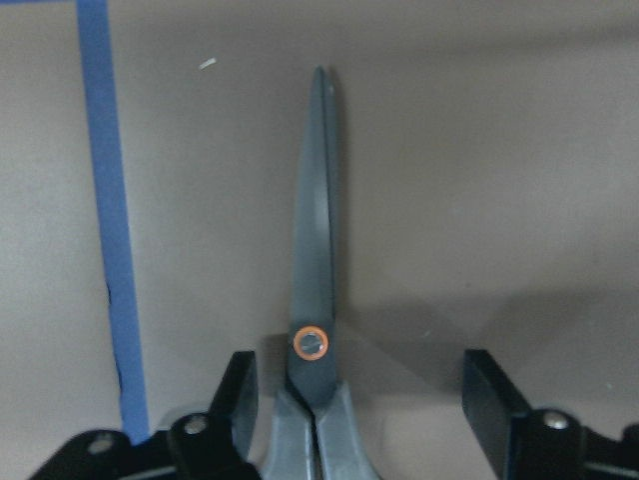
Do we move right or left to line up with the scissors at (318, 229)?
Left.

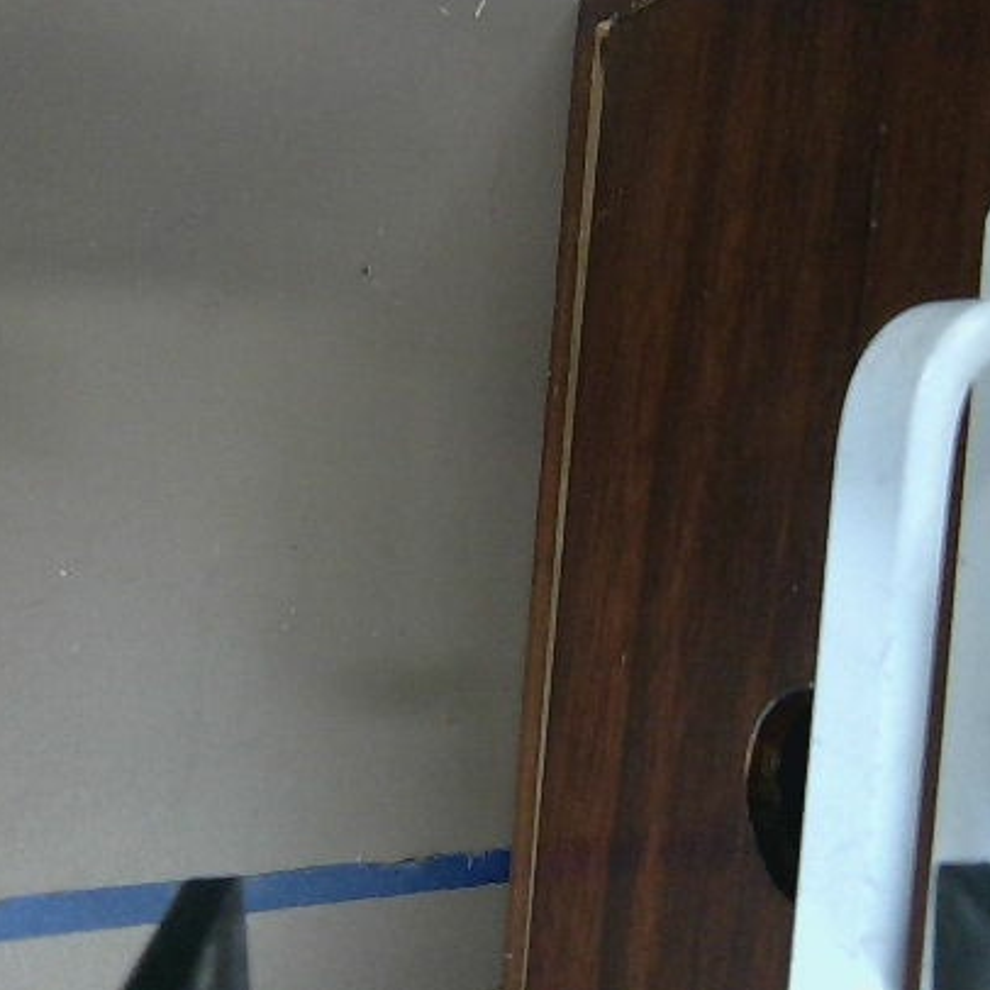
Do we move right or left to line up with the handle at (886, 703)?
Right.

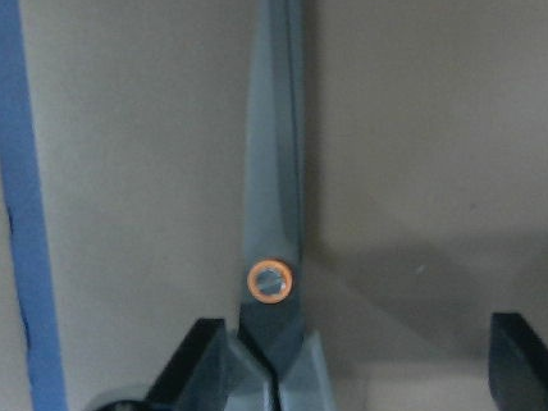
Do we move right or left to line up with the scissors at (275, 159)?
Left.

